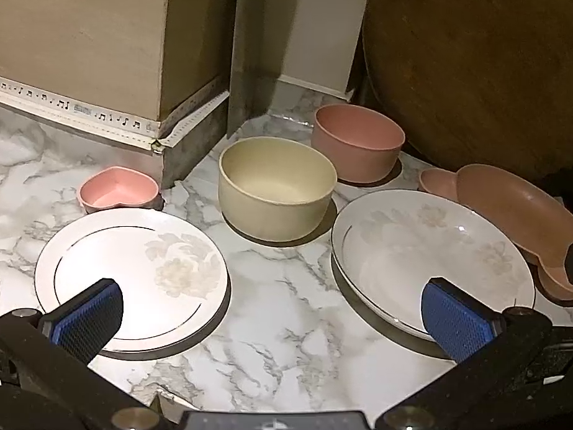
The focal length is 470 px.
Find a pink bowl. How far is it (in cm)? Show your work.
Position in the image: (362, 159)
Endpoints: (313, 130), (397, 158)
Span in pixels = sqrt((397 - 313)^2 + (158 - 130)^2) = 89 px
Physical span: about 10.2 cm
Depth = focal length * physical span / span in pixels = 470 * 10.2 / 89 = 53.9 cm
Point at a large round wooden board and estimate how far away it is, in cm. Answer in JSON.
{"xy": [507, 44], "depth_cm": 50.1}
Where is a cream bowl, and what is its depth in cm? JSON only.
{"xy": [276, 184], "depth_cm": 50.1}
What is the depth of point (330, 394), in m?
0.306
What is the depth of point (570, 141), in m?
0.528
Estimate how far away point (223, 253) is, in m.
0.415
